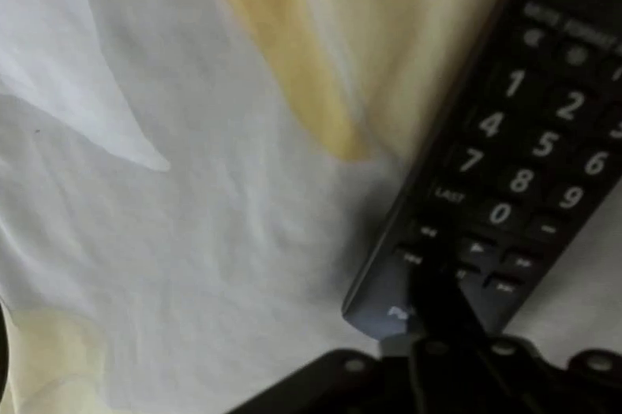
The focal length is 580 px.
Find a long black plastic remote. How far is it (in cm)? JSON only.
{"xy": [601, 46], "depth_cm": 12.9}
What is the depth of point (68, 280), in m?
0.240
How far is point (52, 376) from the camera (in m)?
0.273
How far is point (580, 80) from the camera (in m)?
0.133
